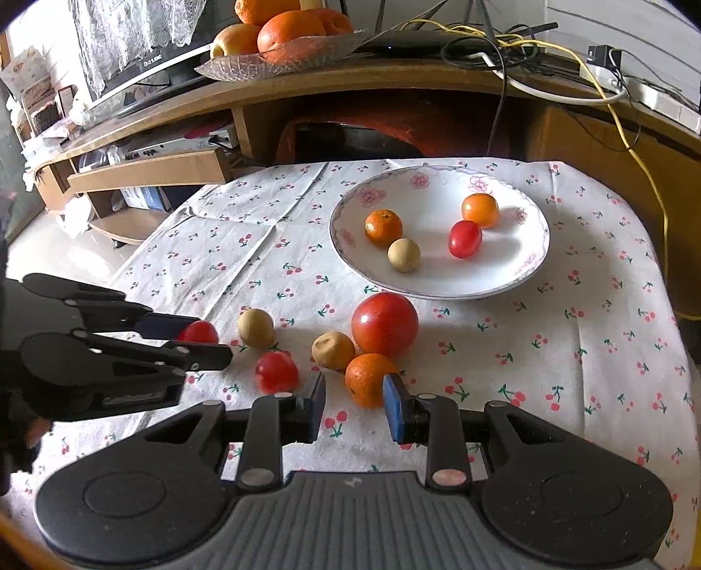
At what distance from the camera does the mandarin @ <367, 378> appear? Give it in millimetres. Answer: Roughly 173 millimetres.
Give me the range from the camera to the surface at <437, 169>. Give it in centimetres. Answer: Roughly 30.9 centimetres.
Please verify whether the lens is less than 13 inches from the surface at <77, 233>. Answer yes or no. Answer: No.
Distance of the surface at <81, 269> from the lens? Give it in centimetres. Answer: Roughly 85.6 centimetres.
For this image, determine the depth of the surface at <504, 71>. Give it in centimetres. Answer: Roughly 24.4 centimetres.
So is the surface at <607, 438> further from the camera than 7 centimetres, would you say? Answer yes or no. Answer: Yes.
